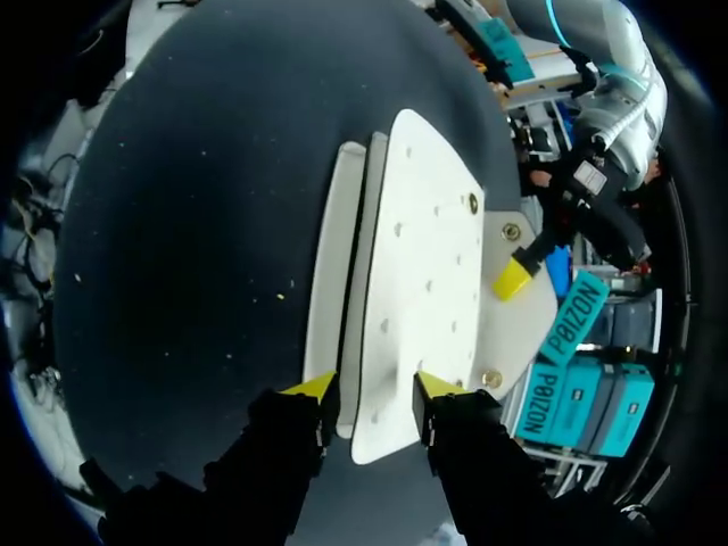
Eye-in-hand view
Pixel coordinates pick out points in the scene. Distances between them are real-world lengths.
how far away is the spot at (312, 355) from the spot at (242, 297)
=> Around 56 millimeters
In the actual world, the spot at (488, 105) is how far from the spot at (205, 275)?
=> Around 636 millimeters
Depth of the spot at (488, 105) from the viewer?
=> Around 416 millimeters
